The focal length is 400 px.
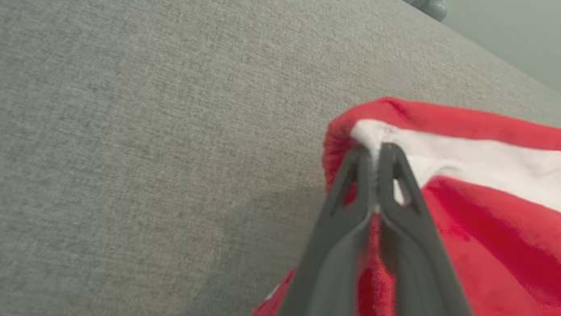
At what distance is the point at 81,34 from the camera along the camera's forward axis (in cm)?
16.8

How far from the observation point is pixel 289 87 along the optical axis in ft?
0.656

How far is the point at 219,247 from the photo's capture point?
0.501 feet

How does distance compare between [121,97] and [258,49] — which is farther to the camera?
[258,49]

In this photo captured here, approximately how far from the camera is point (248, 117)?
0.182 metres

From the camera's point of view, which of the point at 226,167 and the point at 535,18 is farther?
the point at 535,18

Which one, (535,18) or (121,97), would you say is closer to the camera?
(121,97)

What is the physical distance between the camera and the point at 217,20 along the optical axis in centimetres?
20.1

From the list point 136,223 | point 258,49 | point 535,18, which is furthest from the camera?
point 535,18

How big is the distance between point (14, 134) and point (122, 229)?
0.046 meters

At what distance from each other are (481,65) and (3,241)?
1.112 feet

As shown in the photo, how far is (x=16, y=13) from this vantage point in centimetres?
16.2

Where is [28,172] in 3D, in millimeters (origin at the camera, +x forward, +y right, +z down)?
(140, -78, 4)

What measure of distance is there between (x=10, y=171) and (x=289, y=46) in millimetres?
132

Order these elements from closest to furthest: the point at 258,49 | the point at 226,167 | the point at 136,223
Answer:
the point at 136,223
the point at 226,167
the point at 258,49

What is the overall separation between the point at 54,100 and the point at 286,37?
0.112 meters

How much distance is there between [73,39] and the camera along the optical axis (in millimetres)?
166

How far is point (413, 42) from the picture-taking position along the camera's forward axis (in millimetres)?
281

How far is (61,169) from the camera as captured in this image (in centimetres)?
14.4

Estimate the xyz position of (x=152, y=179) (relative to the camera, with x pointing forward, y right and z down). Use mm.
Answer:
(154, -45, 7)

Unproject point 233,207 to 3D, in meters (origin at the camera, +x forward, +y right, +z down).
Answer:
(0.161, -0.017, 0.019)

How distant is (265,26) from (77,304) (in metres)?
0.150
